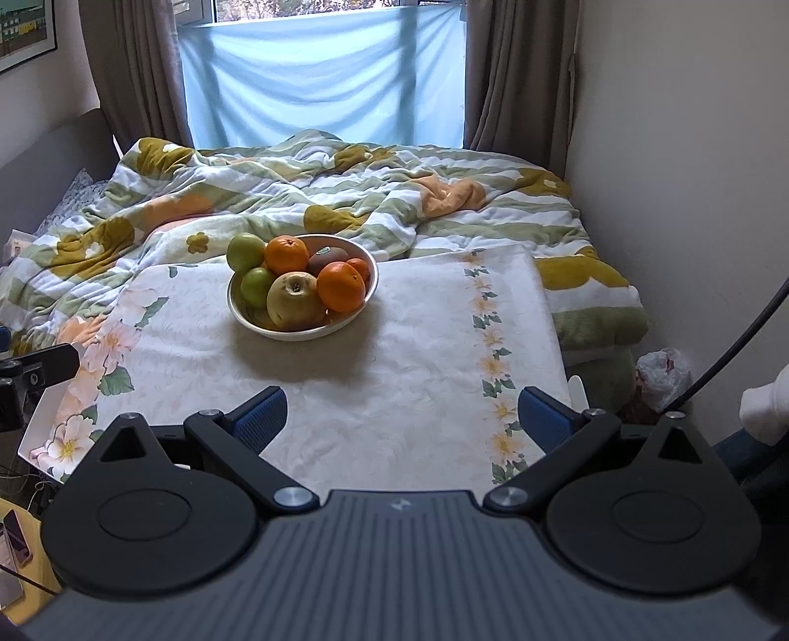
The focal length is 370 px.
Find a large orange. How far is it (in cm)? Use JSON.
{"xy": [340, 286], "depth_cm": 38.6}
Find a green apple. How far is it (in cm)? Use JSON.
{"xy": [245, 250], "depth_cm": 42.9}
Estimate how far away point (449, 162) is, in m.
1.20
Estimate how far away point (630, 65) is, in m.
0.72
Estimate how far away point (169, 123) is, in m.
1.25
